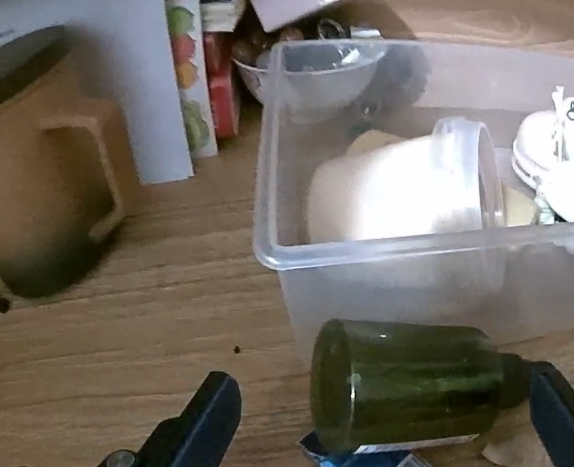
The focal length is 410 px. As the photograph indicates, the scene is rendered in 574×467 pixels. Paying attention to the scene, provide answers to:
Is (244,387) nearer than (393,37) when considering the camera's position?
Yes

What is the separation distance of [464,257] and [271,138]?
0.076 meters

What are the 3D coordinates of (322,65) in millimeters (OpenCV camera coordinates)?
(17, -98, 226)

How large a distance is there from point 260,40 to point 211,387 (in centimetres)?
22.0

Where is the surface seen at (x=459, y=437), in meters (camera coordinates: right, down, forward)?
(0.050, 0.063, 0.107)

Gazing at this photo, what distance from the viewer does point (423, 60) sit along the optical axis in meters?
0.217

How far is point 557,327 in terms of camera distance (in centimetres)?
14.9

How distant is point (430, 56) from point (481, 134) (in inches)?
4.30

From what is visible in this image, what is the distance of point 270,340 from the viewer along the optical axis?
0.168 metres

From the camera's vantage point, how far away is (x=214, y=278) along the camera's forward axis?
0.195 metres

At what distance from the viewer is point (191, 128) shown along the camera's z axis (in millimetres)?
245

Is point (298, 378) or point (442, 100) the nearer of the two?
point (298, 378)

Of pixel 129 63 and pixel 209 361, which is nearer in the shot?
pixel 209 361

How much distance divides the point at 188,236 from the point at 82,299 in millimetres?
67

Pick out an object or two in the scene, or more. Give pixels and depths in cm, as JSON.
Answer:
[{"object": "table", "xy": [119, 316], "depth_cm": 18.4}]

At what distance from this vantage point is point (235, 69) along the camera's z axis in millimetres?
254

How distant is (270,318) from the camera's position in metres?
0.176

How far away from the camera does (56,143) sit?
156 millimetres
